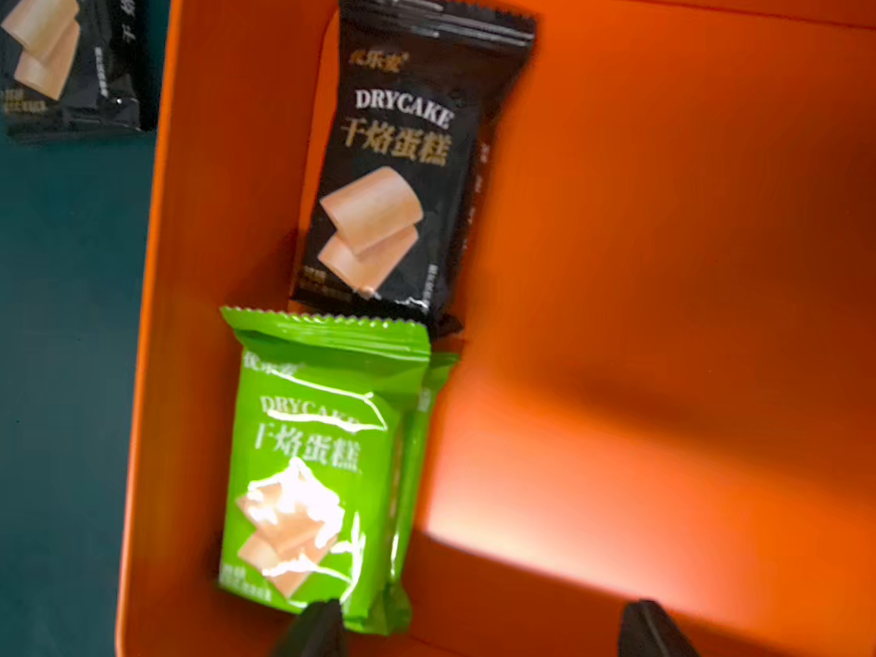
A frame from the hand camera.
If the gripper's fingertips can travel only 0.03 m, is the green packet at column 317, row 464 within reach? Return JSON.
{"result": false}
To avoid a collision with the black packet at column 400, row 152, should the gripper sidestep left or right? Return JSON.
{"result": "right"}
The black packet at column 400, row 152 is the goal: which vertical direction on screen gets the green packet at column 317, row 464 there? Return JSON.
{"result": "up"}
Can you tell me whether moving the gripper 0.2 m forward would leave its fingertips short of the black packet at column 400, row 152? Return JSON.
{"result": false}
